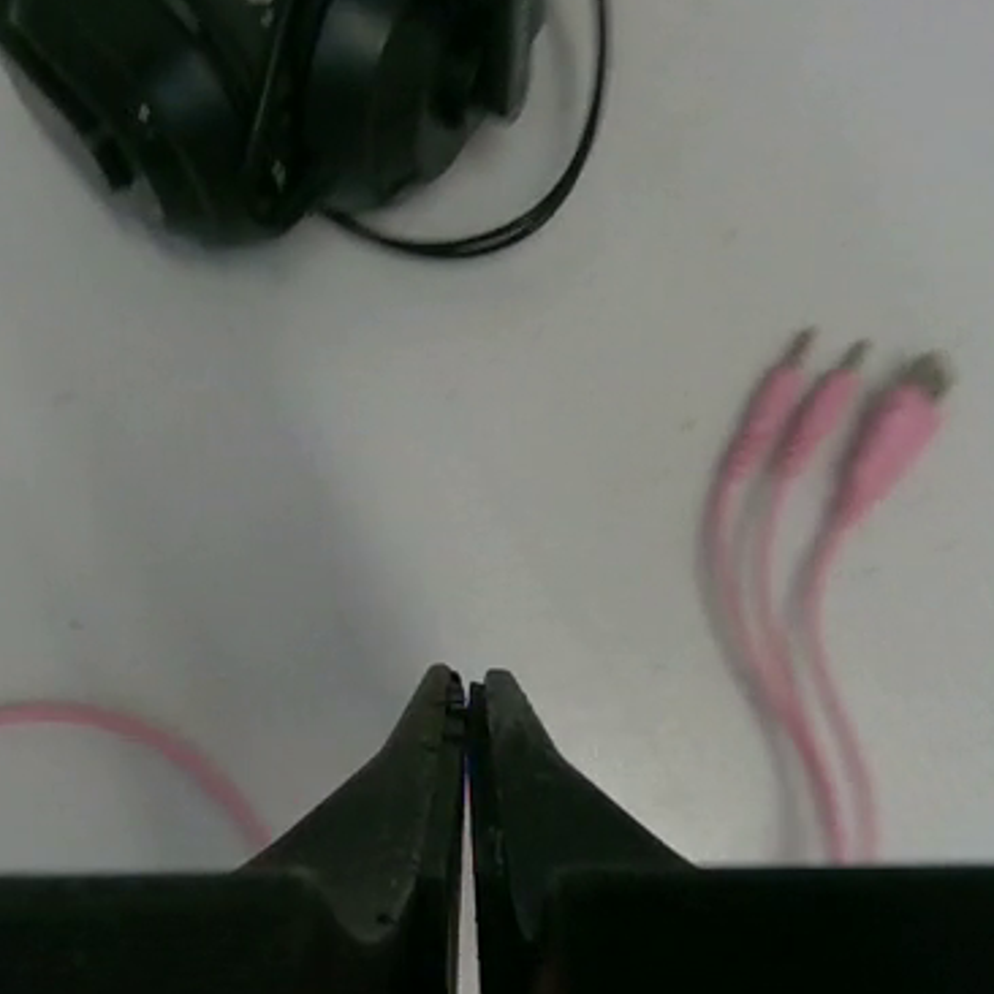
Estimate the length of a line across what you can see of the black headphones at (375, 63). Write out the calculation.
Actual size ~ 15.9 cm
Edges: (14, 63), (606, 63)
Size in pixels = 606 - 14 = 592 px
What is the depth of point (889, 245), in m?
0.30
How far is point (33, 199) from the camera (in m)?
0.29
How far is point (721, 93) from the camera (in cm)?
30.6
